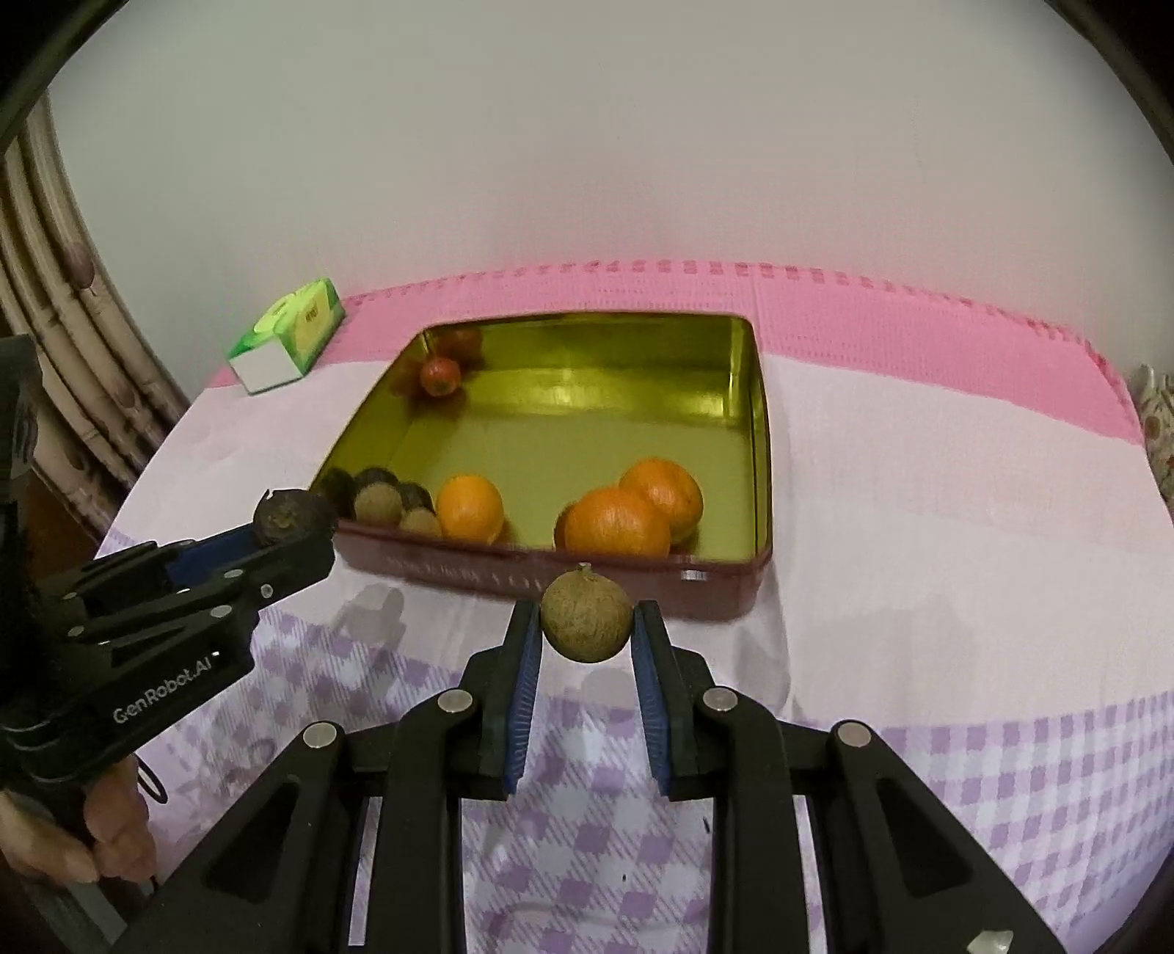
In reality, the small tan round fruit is 2.5 centimeters wide.
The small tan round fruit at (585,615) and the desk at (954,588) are 20.3 centimeters apart.
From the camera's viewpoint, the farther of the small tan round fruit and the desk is the desk.
